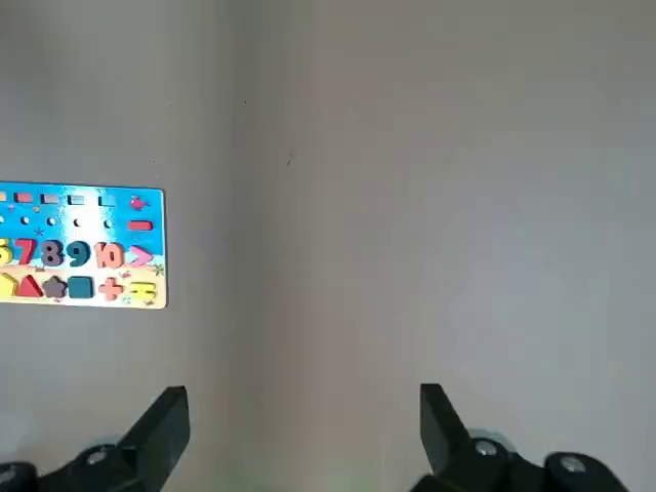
Q1. Tell me how far into the scene the surface at (90, 316) sits, measured from the camera.
A1. About 59.9 cm

Q2. What depth does the camera see the surface at (568, 111) at?
A2. About 54.0 cm

Q3. distance camera the surface at (603, 121)
A3. About 54.2 cm

Q4. Please report the distance between the lens and the surface at (523, 58).
A4. About 53.0 cm

Q5. Distance of the surface at (447, 59) from the lens?
A5. About 53.2 cm

Q6. how far away is the surface at (358, 112) from the camera in this shot
A6. About 54.7 cm

